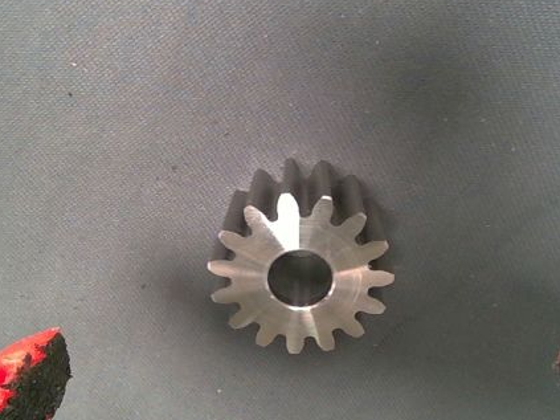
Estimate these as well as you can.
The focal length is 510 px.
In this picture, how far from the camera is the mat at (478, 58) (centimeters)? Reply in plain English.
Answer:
The mat at (478, 58) is at a depth of 11.9 centimeters.
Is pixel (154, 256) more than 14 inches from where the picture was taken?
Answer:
No.
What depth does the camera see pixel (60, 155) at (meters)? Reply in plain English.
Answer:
The distance between the lens and pixel (60, 155) is 0.132 meters.
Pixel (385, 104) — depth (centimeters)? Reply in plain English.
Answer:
The range from the camera to pixel (385, 104) is 12.4 centimeters.
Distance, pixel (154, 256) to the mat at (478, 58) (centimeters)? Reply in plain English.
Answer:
From pixel (154, 256) to the mat at (478, 58) it is 9.7 centimeters.
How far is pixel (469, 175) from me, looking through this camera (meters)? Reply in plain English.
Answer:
Pixel (469, 175) sits 0.130 meters from the camera.
